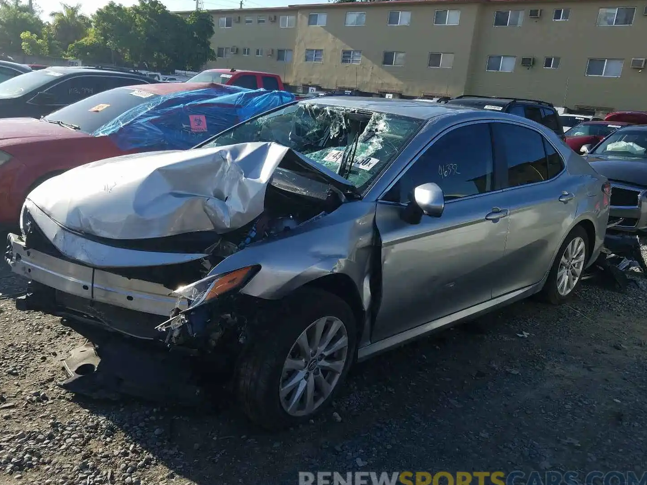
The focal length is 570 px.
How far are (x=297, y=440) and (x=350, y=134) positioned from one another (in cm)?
198

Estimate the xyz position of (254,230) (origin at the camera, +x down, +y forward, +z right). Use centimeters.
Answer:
(-6, 294, -36)

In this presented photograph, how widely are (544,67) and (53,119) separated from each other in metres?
31.5

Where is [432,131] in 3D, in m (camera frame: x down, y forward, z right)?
(-0.71, 3.63, 0.70)

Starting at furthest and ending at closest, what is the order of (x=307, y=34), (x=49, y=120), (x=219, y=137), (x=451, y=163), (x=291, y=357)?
(x=307, y=34) → (x=49, y=120) → (x=219, y=137) → (x=451, y=163) → (x=291, y=357)

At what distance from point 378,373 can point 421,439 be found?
701 mm

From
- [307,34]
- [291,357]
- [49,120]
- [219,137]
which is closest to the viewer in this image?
[291,357]

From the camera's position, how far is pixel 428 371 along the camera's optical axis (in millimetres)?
3813

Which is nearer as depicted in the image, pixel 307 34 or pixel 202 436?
pixel 202 436

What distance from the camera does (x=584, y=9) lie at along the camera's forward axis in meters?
30.7

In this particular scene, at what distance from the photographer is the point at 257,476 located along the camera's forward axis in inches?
104

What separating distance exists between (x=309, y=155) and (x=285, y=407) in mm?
1690

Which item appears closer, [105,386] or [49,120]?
[105,386]

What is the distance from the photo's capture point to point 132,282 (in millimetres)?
2752

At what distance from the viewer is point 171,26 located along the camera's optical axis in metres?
38.0

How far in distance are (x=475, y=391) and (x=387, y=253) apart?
115cm

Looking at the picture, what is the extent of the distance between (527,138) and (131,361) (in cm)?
333

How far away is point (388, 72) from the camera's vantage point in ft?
121

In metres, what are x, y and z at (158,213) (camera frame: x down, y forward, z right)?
(-0.15, 2.86, -0.84)

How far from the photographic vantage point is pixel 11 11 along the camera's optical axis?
50.6 m

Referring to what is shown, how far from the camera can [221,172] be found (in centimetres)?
307

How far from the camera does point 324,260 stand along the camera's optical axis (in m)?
2.89

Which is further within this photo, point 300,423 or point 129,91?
point 129,91
